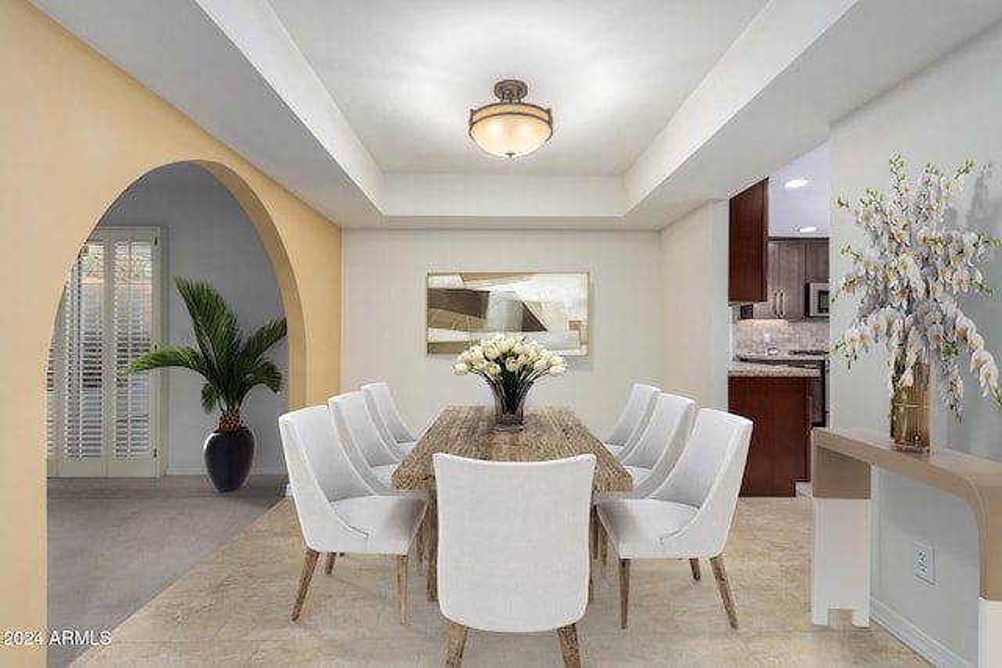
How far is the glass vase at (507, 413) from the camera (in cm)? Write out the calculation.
Edges: (503, 384), (503, 432)
Real size ≈ 25.7 cm
Size in the image = 432 − 384 = 48 px
Focal length ≈ 550 px
Depth = focal length × real size / size in the image = 550 × 25.7 / 48 = 294.5 cm
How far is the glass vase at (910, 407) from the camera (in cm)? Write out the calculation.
Edges: (916, 362), (916, 452)
Real size ≈ 30.3 cm
Size in the image = 452 − 362 = 90 px
Depth = focal length × real size / size in the image = 550 × 30.3 / 90 = 185.2 cm
